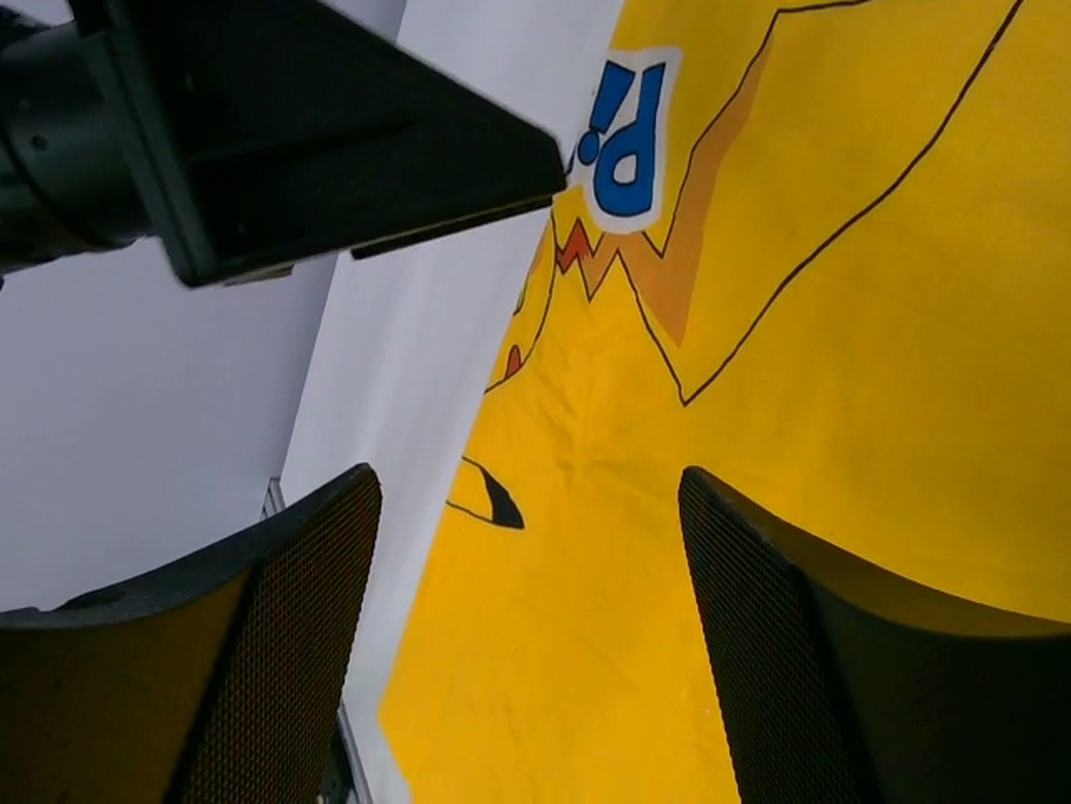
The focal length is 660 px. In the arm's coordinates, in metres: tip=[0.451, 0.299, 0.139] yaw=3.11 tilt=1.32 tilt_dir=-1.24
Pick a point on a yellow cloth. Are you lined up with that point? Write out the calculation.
Yellow cloth: at (827, 322)
Where the gripper would land, going straight down: (801, 509)
Error right in the image ≈ 0.016 m
Error up in the image ≈ 0.059 m
Image right, in the arm's axes = (cos(yaw), sin(yaw)) = (cos(3.11), sin(3.11)) = (-1.000, 0.032)
Image up, in the arm's axes = (-sin(yaw), cos(yaw)) = (-0.032, -1.000)
Move = error right × image right + error up × image up = 0.016 × (-1.000, 0.032) + 0.059 × (-0.032, -1.000) = (-0.018, -0.058) m
Target = tip + move = (0.451, 0.299) + (-0.018, -0.058) = (0.433, 0.241) m
Length of the move = √((-0.018)² + (-0.058)²) = 0.061 m
Lined up (within 0.02 m)? 0.061 ≥ 0.02, so no
